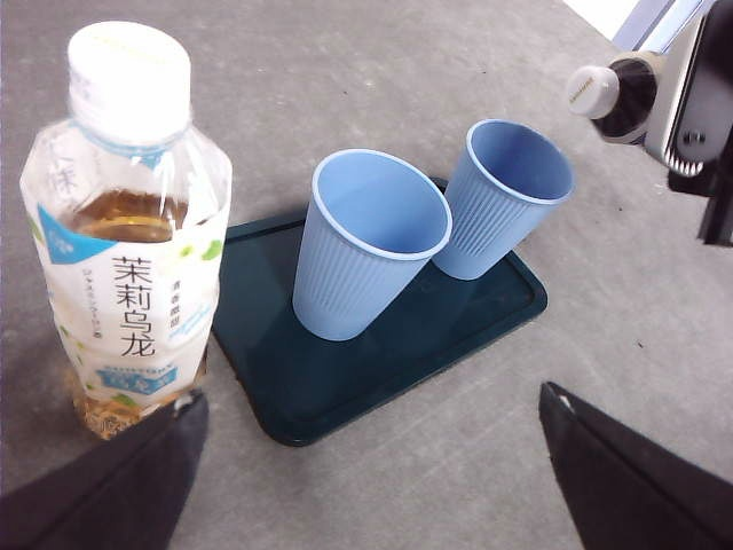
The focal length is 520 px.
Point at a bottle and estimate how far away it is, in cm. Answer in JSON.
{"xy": [126, 188], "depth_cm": 15.1}
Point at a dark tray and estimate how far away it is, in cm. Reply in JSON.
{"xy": [309, 384], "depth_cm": 32.8}
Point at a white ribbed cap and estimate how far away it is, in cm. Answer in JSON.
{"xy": [128, 69], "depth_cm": 13.5}
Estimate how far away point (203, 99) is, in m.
0.464
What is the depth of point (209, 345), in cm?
32.7
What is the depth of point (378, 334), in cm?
36.9
